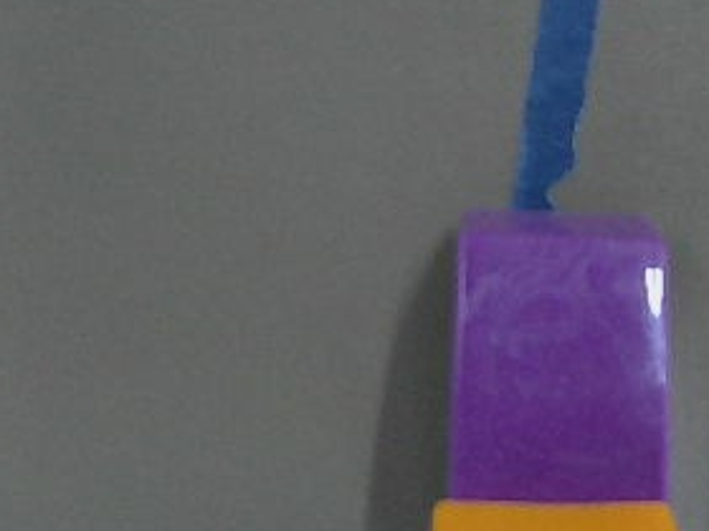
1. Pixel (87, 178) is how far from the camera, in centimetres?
20.5
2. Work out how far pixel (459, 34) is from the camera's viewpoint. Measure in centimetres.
19.2
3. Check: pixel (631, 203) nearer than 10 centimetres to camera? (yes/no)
No.
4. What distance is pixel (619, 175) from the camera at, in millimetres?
192
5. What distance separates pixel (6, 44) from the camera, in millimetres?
203
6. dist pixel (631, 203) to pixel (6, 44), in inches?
4.3
